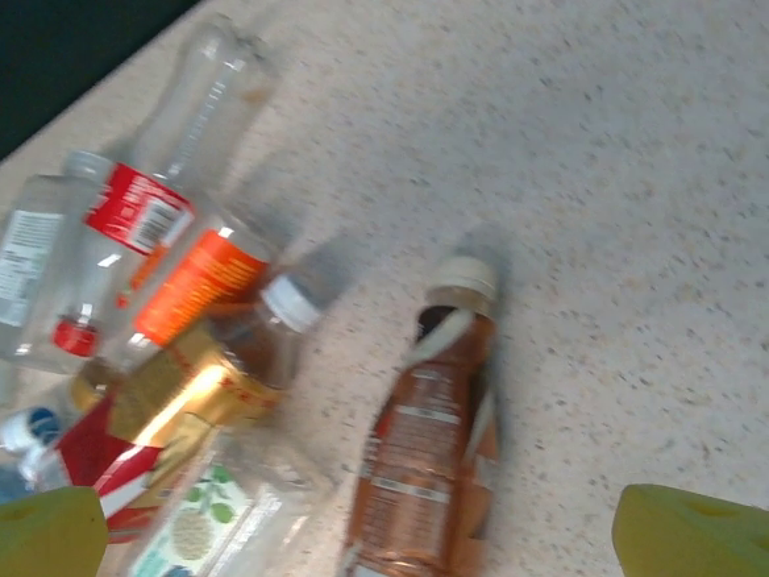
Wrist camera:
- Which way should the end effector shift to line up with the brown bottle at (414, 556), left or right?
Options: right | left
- right
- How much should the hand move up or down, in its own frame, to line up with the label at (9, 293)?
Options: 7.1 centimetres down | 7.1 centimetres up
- 7.1 centimetres down
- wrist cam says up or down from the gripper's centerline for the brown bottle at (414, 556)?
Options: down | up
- down
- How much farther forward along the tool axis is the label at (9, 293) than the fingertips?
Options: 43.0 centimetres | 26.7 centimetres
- 26.7 centimetres
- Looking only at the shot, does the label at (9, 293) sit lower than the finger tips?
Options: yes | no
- no
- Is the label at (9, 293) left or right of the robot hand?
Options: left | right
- left
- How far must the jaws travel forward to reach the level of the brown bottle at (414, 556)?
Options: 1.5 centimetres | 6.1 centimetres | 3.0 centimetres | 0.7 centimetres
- 6.1 centimetres
